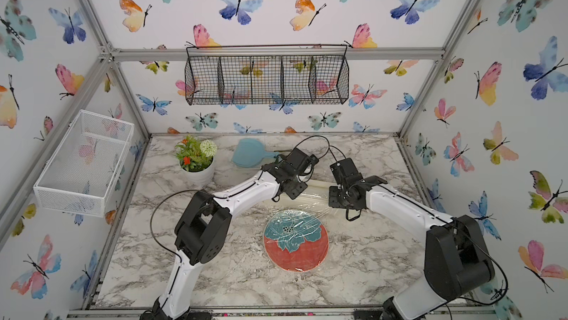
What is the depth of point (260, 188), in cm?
62.5
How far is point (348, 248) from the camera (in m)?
0.901
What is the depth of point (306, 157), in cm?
74.6
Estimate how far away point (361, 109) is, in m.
1.163
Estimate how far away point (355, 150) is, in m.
1.180
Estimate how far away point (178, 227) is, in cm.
56.1
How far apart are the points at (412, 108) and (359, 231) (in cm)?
60.0
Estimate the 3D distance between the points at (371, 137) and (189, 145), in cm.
81.0
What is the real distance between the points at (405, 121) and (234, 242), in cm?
90.9
